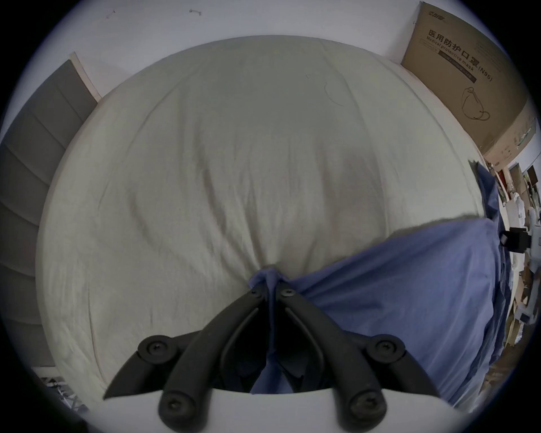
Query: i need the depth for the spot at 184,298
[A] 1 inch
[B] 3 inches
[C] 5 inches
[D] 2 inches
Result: B
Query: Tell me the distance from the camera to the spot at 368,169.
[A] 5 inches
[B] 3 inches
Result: A
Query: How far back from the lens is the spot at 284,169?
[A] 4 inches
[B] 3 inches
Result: A
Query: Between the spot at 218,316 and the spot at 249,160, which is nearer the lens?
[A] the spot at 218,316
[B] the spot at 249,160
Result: A
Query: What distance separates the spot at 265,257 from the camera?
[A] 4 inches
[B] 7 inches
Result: A
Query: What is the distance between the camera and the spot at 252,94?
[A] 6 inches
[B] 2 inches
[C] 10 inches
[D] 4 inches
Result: A
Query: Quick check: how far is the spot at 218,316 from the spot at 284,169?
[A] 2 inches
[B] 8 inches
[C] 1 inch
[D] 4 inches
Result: D
